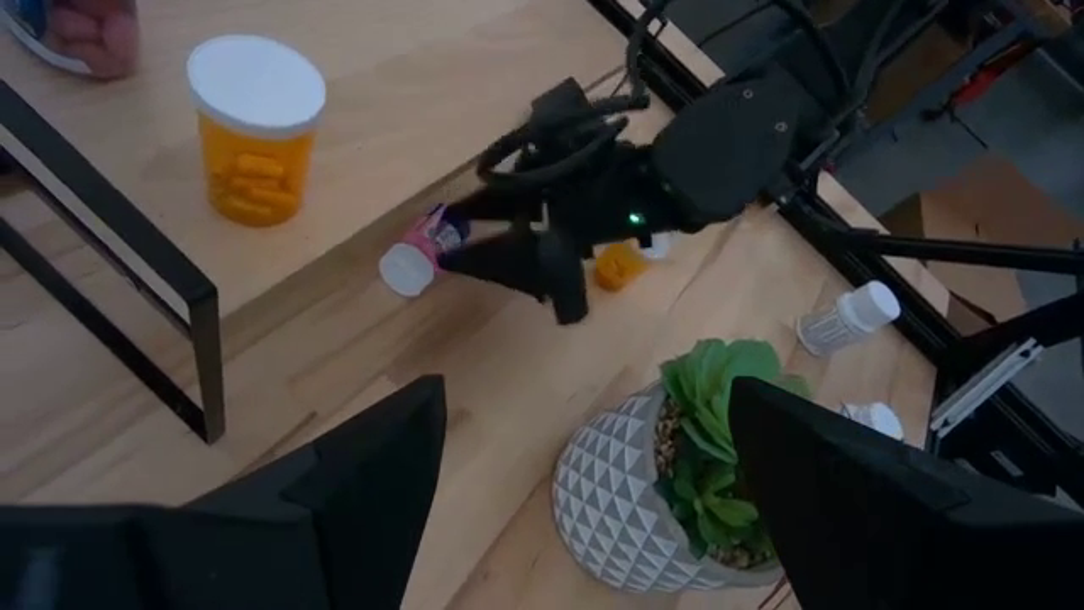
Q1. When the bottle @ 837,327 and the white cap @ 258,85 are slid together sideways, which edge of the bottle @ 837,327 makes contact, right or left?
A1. Left

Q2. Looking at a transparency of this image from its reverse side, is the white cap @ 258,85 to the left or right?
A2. Right

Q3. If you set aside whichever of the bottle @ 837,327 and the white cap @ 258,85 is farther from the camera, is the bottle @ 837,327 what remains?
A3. No

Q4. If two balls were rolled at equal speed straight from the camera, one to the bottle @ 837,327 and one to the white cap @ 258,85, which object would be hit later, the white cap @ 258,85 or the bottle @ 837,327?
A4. The bottle

